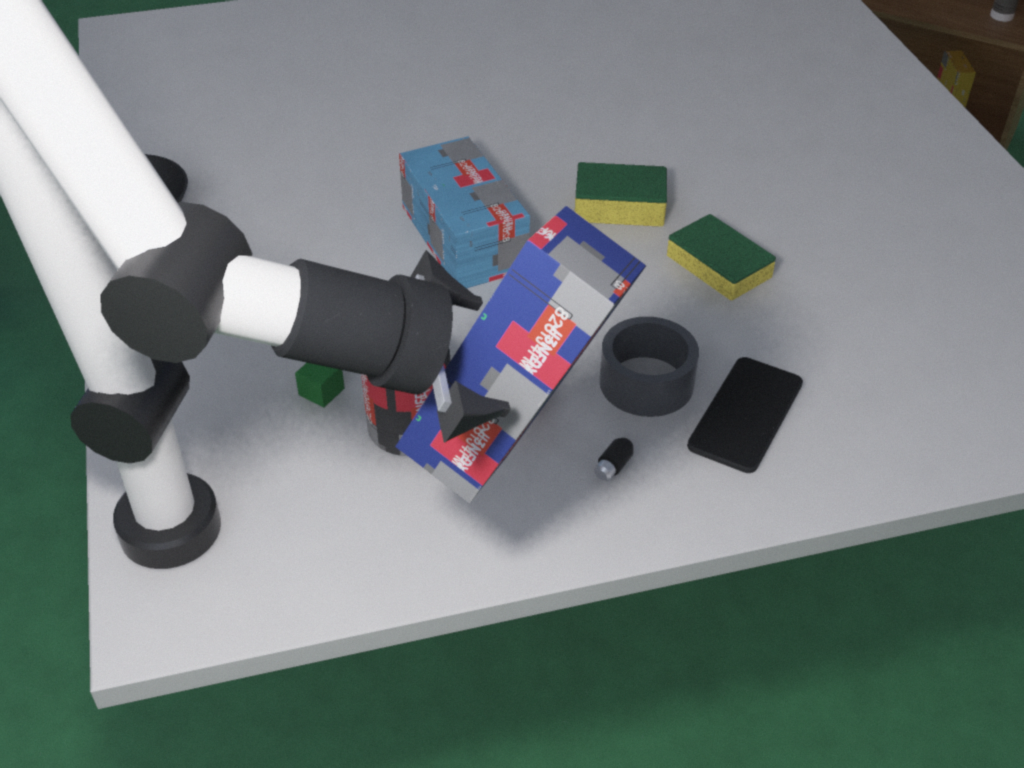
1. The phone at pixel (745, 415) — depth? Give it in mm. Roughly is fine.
around 1210 millimeters
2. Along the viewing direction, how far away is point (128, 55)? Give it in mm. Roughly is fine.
around 1718 millimeters
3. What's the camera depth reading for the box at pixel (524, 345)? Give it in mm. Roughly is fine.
around 828 millimeters
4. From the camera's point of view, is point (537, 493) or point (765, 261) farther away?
point (765, 261)
